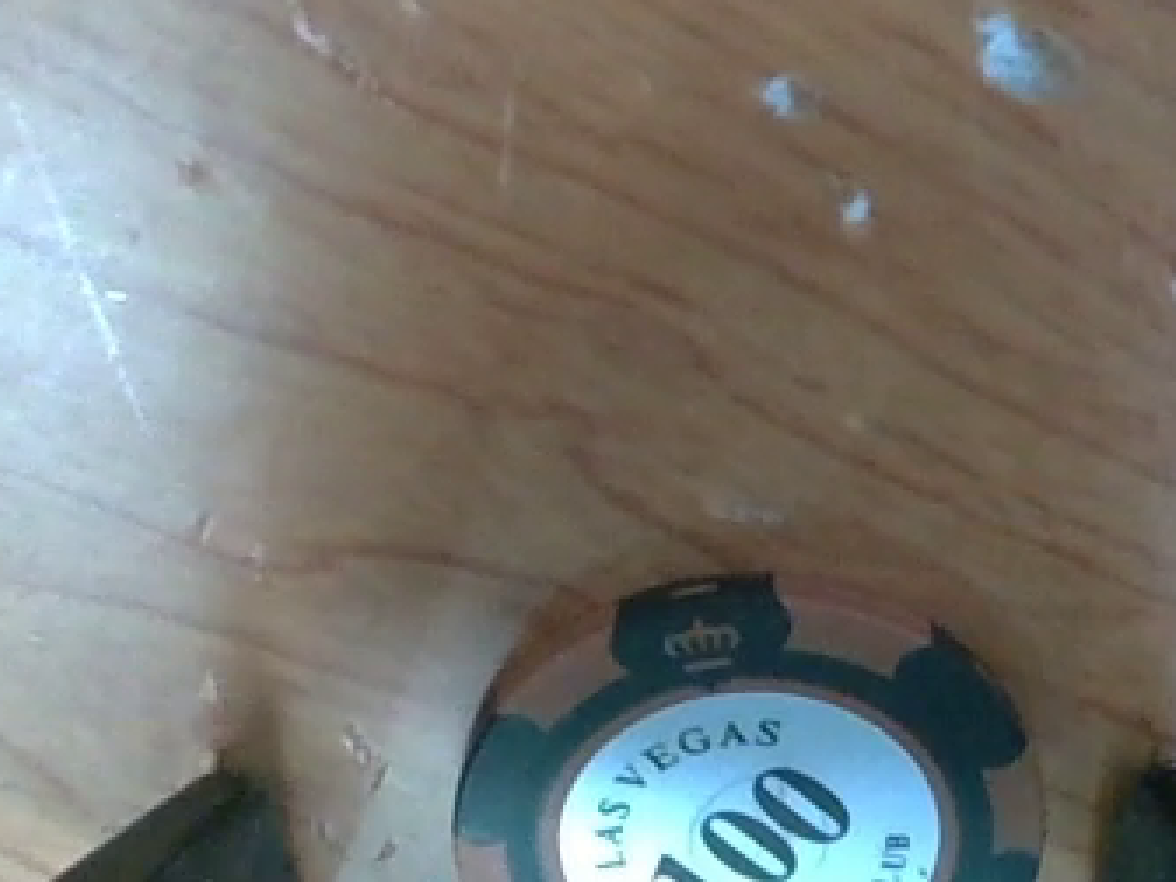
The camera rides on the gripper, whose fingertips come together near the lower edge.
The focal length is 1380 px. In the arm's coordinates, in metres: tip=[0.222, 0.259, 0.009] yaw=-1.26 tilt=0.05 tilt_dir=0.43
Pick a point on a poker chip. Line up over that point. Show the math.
Poker chip: at (750, 796)
Going straight down, the gripper lands at: (692, 841)
Error right in the image ≈ 0.004 m
Error up in the image ≈ 0.006 m
Image right, in the arm's axes = (cos(yaw), sin(yaw)) = (cos(-1.26), sin(-1.26)) = (0.306, -0.952)
Image up, in the arm's axes = (-sin(yaw), cos(yaw)) = (0.952, 0.306)
Move = error right × image right + error up × image up = 0.004 × (0.306, -0.952) + 0.006 × (0.952, 0.306) = (0.007, -0.002) m
Target = tip + move = (0.222, 0.259) + (0.007, -0.002) = (0.229, 0.257) m
Distance to move = √(0.007² + (-0.002)²) = 0.007 m
Lined up before moving (within 0.02 m)? 0.007 < 0.02, so yes
